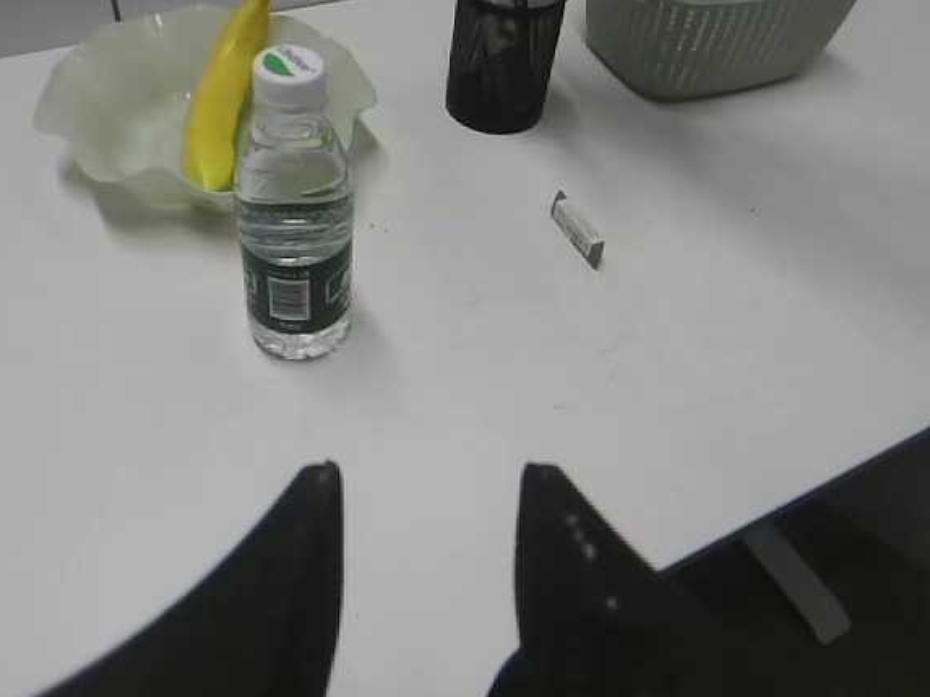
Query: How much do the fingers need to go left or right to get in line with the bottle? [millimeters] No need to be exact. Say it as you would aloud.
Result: fifty-nine millimetres to the left
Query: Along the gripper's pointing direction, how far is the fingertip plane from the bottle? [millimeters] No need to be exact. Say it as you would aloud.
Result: two hundred sixty-three millimetres
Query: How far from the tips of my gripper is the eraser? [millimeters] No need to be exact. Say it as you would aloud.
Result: four hundred thirty-nine millimetres
